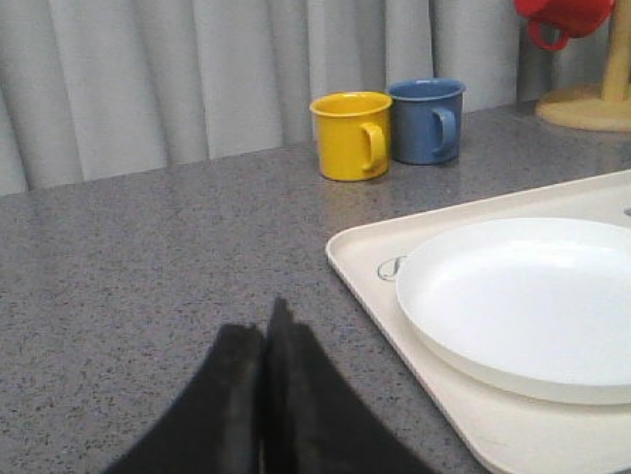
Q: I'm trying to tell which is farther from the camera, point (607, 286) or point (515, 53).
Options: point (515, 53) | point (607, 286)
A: point (515, 53)
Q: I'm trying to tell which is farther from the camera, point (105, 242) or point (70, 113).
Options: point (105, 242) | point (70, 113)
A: point (70, 113)
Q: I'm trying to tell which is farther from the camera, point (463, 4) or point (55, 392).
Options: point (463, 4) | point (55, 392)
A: point (463, 4)
